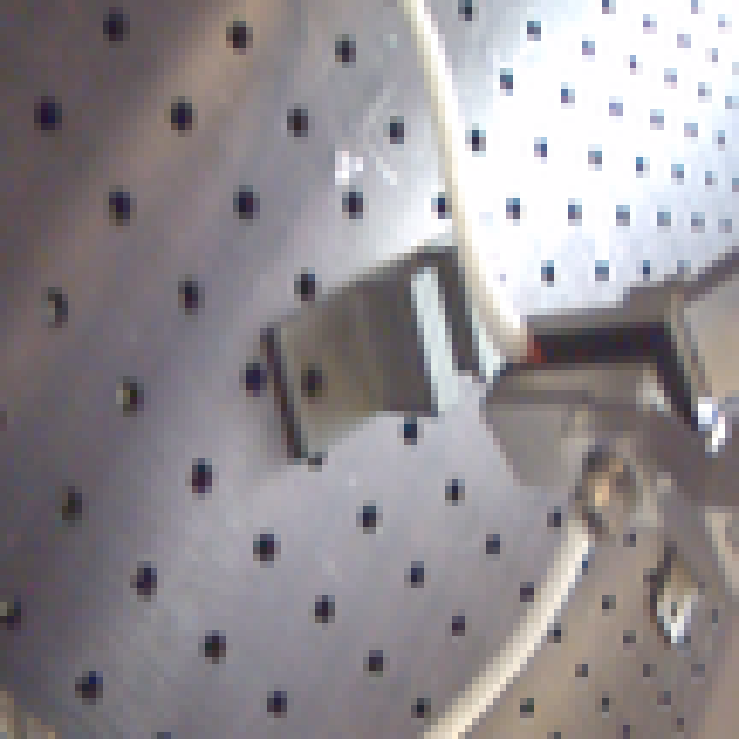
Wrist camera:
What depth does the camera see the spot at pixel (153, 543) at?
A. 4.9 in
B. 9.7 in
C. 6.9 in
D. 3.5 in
C. 6.9 in
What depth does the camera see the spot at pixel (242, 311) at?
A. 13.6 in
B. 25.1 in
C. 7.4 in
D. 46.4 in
C. 7.4 in
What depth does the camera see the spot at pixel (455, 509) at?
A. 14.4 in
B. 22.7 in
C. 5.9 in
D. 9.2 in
D. 9.2 in
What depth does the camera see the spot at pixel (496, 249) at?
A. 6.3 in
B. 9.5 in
B. 9.5 in
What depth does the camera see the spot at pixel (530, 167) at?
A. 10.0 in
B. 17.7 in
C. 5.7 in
A. 10.0 in
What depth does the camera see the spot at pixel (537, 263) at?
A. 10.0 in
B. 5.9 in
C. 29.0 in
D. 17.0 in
A. 10.0 in
